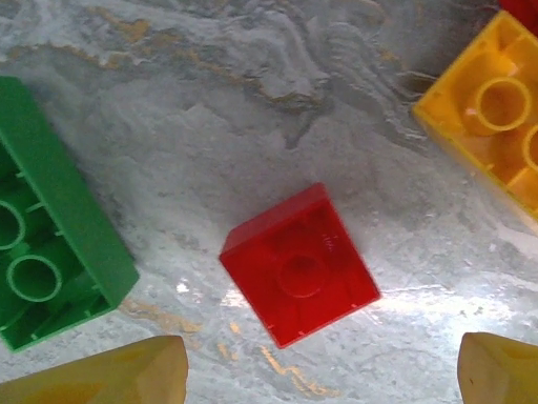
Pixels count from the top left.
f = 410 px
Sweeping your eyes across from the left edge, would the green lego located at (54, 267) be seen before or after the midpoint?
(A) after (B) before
B
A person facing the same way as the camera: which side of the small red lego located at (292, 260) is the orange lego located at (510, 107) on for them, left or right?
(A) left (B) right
B
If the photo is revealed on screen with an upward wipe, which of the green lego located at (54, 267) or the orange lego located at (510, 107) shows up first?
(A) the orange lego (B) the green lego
B
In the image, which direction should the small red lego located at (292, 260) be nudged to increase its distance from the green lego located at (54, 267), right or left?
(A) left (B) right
B
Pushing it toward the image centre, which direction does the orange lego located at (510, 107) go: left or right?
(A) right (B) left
B
